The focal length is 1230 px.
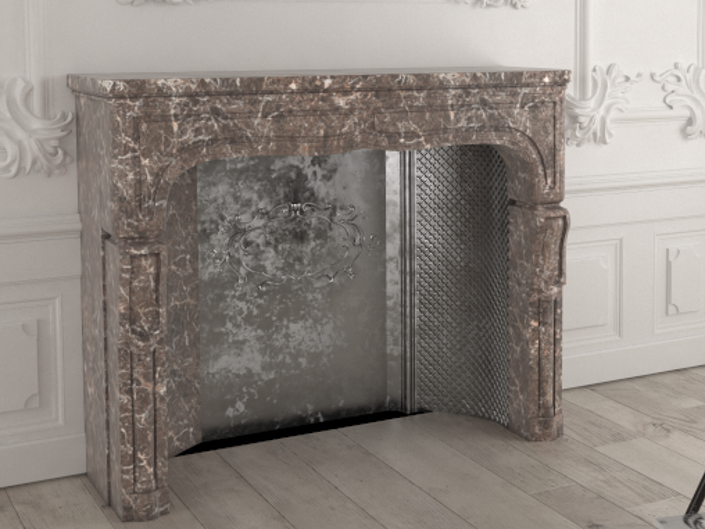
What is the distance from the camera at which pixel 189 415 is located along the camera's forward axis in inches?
166

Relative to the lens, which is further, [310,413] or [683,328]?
[683,328]

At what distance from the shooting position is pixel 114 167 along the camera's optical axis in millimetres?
3429

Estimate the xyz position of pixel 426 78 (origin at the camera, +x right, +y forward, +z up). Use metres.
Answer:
(0.23, 3.73, 0.57)

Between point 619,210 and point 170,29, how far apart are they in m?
1.87

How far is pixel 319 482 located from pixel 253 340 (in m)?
0.63

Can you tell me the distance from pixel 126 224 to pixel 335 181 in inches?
40.8

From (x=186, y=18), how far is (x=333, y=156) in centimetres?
73

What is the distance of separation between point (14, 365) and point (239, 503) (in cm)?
79

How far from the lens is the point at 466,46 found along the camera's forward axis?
14.1 ft

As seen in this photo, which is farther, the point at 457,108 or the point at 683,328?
the point at 683,328

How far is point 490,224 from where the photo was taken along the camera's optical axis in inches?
167

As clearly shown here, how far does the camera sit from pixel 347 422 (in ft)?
14.5

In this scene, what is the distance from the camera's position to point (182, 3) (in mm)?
3871

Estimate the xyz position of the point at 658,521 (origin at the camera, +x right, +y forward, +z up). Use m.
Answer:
(0.64, 2.57, -0.53)

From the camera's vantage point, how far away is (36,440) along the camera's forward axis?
3919 mm

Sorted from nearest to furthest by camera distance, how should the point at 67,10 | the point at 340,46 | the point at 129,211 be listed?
the point at 129,211 → the point at 67,10 → the point at 340,46

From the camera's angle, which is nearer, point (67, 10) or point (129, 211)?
point (129, 211)

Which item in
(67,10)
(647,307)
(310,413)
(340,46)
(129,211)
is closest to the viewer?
(129,211)

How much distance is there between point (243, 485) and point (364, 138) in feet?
3.65

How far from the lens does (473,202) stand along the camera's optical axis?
4.29 m

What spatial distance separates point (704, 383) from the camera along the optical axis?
4742 millimetres

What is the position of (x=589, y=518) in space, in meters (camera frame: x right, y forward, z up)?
(0.67, 3.52, -0.71)
